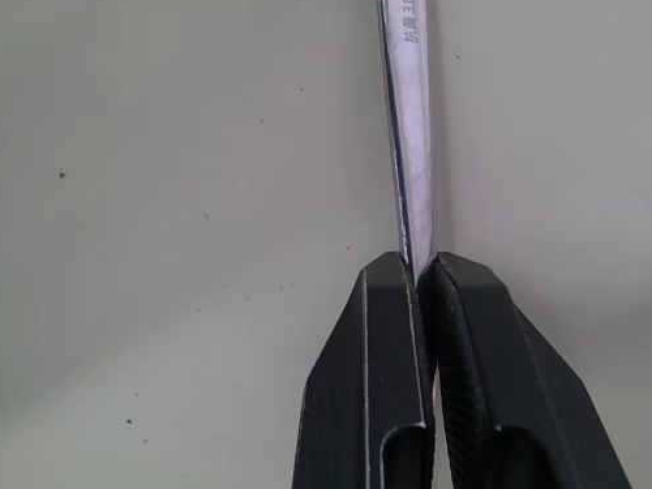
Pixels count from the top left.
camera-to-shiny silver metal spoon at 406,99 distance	10.1 centimeters
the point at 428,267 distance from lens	9.6 centimeters
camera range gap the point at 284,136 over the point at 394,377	4.6 centimeters
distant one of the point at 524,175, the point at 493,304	the point at 524,175
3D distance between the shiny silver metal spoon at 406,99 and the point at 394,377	5.9 centimeters
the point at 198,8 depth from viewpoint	11.7 centimeters
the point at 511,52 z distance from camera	10.6 centimeters
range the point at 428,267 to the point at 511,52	4.9 centimeters
